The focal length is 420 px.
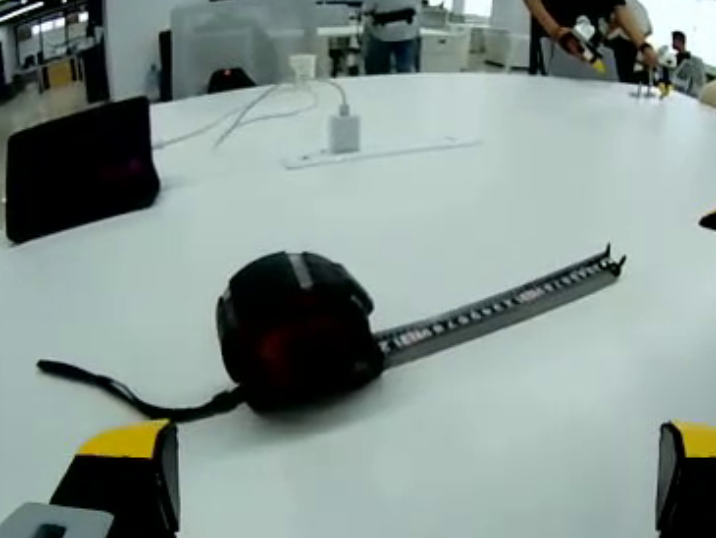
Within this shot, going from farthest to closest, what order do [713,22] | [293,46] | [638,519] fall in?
[713,22] > [293,46] > [638,519]

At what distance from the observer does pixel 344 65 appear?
3.40 metres

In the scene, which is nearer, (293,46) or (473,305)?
(473,305)

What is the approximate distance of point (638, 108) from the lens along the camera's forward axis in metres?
0.98

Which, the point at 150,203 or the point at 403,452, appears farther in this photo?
the point at 150,203

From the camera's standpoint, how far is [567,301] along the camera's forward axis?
0.31 meters

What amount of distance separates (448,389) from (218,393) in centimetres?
14.9

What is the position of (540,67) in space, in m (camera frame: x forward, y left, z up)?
(1.412, -0.709, 0.810)

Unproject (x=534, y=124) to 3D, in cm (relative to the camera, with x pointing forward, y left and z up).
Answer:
(74.3, -34.7, 28.9)

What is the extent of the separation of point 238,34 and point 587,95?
42.77 inches

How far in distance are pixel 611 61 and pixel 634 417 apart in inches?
69.68

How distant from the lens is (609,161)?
581 millimetres

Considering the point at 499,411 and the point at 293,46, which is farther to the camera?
the point at 293,46

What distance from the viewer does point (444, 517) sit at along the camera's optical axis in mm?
186

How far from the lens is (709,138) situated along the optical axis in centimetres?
78.8

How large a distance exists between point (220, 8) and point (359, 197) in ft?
3.20

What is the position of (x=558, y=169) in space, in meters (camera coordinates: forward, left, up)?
(0.546, -0.290, 0.145)

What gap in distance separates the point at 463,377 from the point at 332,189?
12.09 inches

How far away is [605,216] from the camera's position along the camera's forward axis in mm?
429

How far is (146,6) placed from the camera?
11.911 ft

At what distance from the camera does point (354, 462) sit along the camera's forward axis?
0.22 meters

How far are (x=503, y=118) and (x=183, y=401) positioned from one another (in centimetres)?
76.9

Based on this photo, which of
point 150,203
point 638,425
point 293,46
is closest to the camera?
point 638,425
